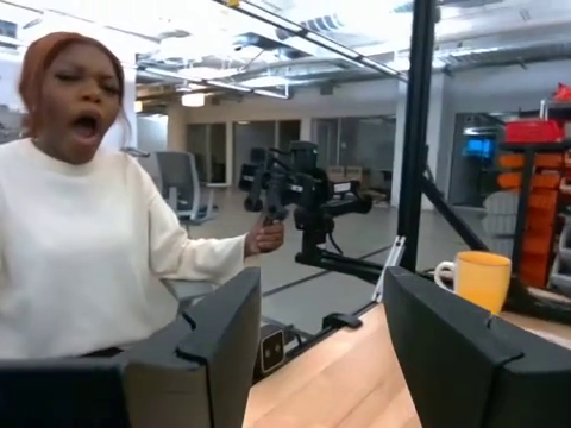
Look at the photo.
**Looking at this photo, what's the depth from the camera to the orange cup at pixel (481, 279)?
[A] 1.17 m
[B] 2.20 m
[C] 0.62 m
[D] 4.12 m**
[C]

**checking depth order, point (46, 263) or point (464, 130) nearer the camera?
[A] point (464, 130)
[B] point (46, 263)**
[B]

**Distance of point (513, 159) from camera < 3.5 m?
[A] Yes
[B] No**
[A]

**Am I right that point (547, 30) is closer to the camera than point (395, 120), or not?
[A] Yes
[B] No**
[A]

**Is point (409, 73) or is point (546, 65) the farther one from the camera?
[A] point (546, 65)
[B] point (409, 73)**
[A]

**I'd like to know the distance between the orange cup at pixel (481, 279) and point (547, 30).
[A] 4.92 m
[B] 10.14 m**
[A]

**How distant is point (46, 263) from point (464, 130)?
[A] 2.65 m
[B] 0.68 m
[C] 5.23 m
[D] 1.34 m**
[C]

